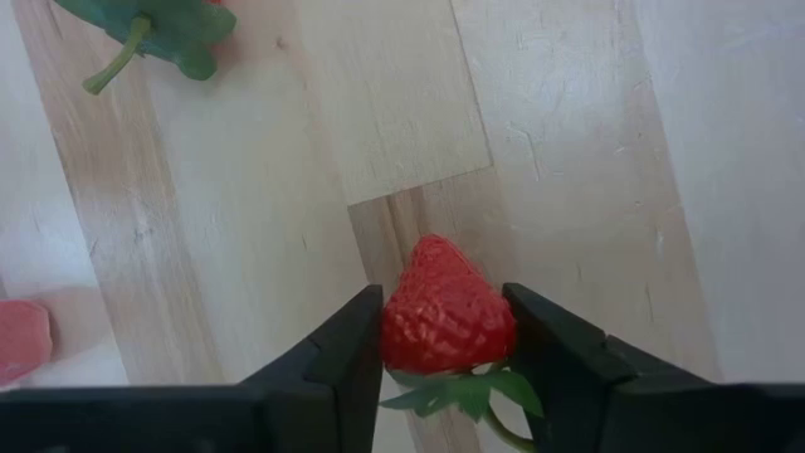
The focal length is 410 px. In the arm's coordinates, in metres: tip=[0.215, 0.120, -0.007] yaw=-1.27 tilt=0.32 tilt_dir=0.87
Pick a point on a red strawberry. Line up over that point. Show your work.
Red strawberry: pixel (448, 320)
Where the gripper would land: (443, 298)
Offset right in the image: about 0.003 m
Offset up in the image: about 0.001 m
Image right, in the arm's axes = (cos(yaw), sin(yaw)) = (cos(-1.27), sin(-1.27)) = (0.296, -0.955)
Image up, in the arm's axes = (-sin(yaw), cos(yaw)) = (0.955, 0.296)
Move = offset right * image right + offset up * image up = 0.003 * (0.296, -0.955) + 0.001 * (0.955, 0.296) = (0.002, -0.003) m
Target = tip + move = (0.215, 0.120) + (0.002, -0.003) = (0.217, 0.117) m
Length of the move = sqrt(0.002^2 + (-0.003)^2) = 0.004 m
Lined up already (within 0.02 m)? 0.004 < 0.02, so yes
